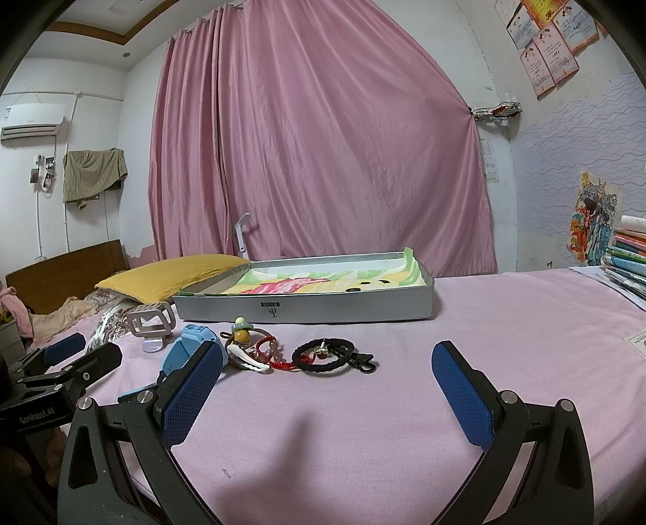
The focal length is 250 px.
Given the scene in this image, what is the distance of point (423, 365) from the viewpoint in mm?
182

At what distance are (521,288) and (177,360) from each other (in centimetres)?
44.4

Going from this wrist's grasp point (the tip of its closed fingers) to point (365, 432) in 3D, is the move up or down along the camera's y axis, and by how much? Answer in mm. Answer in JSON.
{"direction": "down", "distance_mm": 60}

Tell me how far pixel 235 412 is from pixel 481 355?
20.2 cm

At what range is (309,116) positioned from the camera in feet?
4.190

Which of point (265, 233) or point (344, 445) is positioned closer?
point (344, 445)

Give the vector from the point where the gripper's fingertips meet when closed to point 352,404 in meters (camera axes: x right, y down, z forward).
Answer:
(0.018, 0.054, 0.023)

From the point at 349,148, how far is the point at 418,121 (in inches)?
17.22

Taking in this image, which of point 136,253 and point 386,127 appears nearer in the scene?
point 386,127

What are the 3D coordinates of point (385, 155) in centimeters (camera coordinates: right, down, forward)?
(33.3, -64.4, 123.5)

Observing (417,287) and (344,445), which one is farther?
(417,287)

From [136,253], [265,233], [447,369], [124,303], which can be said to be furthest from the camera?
[136,253]

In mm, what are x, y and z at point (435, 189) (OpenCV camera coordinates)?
(615, -461, 1230)

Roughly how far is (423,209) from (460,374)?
135.8 cm

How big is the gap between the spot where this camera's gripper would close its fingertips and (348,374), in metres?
0.075

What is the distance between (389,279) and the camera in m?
0.417

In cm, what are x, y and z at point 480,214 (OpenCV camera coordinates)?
(90.4, -33.4, 121.4)

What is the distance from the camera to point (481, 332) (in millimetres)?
210

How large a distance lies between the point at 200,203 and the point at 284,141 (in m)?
0.747

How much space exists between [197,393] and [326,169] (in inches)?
56.18

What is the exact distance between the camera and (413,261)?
0.406m

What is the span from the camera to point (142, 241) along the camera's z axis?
1968 millimetres

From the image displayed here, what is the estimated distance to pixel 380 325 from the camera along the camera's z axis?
260 millimetres

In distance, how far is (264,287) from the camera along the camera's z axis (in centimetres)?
43.9

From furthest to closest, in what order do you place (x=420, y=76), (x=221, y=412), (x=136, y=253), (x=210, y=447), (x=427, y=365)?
(x=136, y=253) → (x=420, y=76) → (x=427, y=365) → (x=221, y=412) → (x=210, y=447)

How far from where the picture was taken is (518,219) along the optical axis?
115.4 centimetres

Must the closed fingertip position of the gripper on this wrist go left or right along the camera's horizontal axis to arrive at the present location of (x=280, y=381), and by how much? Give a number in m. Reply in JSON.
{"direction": "left", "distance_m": 0.037}
